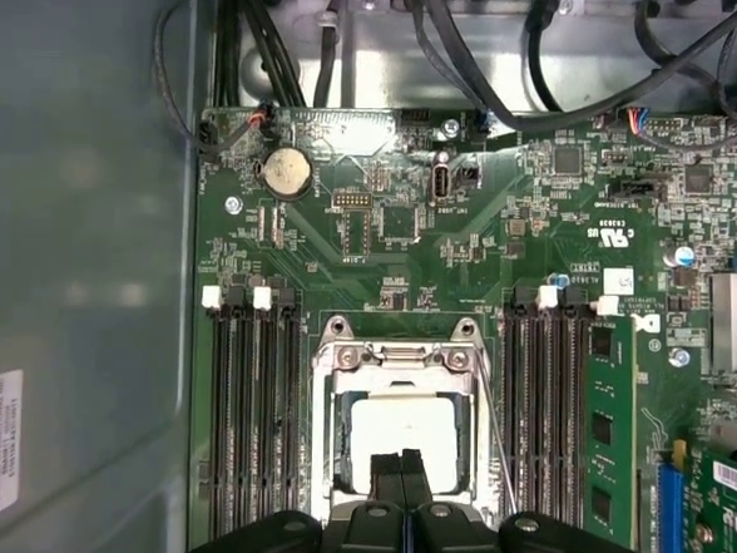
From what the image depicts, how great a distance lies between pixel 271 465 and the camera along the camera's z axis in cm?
21.0

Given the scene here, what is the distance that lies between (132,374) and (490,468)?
5.77 inches

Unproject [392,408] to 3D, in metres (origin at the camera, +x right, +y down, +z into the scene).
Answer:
(0.010, 0.054, 0.205)

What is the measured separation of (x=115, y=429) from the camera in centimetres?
15.6

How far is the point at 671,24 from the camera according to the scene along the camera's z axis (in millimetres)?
236

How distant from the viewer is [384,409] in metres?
0.20

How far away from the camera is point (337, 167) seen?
0.22 meters

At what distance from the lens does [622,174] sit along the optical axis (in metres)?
0.22

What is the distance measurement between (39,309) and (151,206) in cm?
6.9

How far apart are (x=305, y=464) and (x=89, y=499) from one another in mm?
89

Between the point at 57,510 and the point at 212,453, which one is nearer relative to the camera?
the point at 57,510

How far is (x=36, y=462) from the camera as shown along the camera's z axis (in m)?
0.12

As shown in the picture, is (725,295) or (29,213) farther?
(725,295)

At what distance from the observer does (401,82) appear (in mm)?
234

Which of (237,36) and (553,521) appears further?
(237,36)

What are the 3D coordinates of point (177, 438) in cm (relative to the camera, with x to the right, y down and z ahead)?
(-7.9, 6.6, 20.4)

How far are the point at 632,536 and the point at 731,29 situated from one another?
0.667 ft
